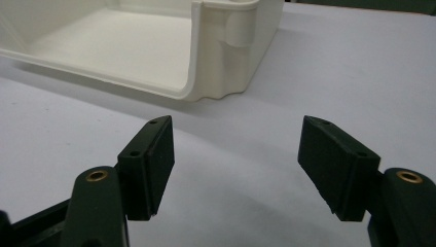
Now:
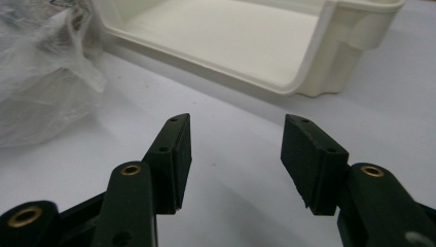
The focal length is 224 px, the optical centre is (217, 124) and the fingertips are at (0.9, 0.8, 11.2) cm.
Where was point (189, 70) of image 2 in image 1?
[96, 87]
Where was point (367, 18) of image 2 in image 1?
[232, 16]
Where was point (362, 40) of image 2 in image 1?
[235, 38]
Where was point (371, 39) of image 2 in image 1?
[243, 36]
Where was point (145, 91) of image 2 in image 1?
[44, 114]
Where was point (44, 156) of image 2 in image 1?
out of view
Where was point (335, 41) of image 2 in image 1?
[217, 42]
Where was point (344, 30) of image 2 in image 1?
[220, 30]
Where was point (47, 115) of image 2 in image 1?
out of view
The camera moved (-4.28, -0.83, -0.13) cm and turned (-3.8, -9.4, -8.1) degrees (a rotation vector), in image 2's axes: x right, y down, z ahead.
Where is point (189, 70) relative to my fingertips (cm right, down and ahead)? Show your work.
Same point in image 1: (96, 87)
Lens distortion: small
Without the rotation = (96, 87) rotated by (3.8, 9.4, 8.1) degrees = (145, 61)
Parallax in x = 145 - 189 = -44 px
Pixels from centre = 145 - 217 = -72 px
Depth = (focal length × move right - pixels from centre × move ahead) / parallax = (224 × (-4.28) - (-72) × (-0.13)) / (-44) = (-958.72 - 9.36) / (-44) = -968.08 / (-44) = 22.0 cm
Right of the camera = (x - centre x) × depth / focal length = (189 - 217) × 22.0 / 224 = -2.8 cm
Down from the camera = (y - centre y) × depth / focal length = (70 - 124) × 22.0 / 224 = -5.3 cm
Offset = (right, down, depth) - fingertips = (-2.8, -5.3, 22.0) - (0.9, 0.8, 11.2) = (-3.7, -6.1, 10.8) cm
Between the fingers? no
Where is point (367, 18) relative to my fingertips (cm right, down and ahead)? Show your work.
Same point in image 1: (232, 16)
Lens distortion: small
Without the rotation = (232, 16) rotated by (3.8, 9.4, 8.1) degrees = (288, -1)
Parallax in x = 288 - 367 = -79 px
Pixels from centre = 288 - 217 = 71 px
Depth = (focal length × move right - pixels from centre × move ahead) / parallax = (224 × (-4.28) - 71 × (-0.13)) / (-79) = (-958.72 - (-9.23)) / (-79) = -949.49 / (-79) = 12.0 cm
Right of the camera ≈ 8.2 cm
Down from the camera ≈ -5.8 cm
Offset = (right, down, depth) - fingertips = (8.2, -5.8, 12.0) - (0.9, 0.8, 11.2) = (7.3, -6.6, 0.8) cm
Between the fingers? no
